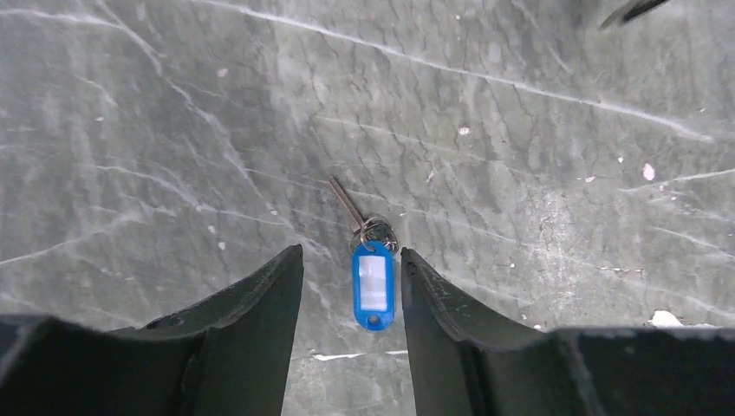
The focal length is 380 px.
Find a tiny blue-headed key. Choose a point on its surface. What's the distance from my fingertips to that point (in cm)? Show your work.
Where the fingertips would meet: at (351, 254), depth ≈ 14.9 cm
Tiny blue-headed key: at (374, 244), depth ≈ 19.8 cm
Forward = object depth - fingertip depth = 19.8 - 14.9 = 4.9 cm
Right of the fingertips ≈ 1.0 cm
Down from the fingertips ≈ 0.1 cm
Straight-line distance = √(forward² + right² + down²) = √(4.9² + 1.0² + 0.1²) = 5.0 cm
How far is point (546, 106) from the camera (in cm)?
18.8
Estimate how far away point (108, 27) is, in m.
0.20
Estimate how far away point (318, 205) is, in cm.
20.2
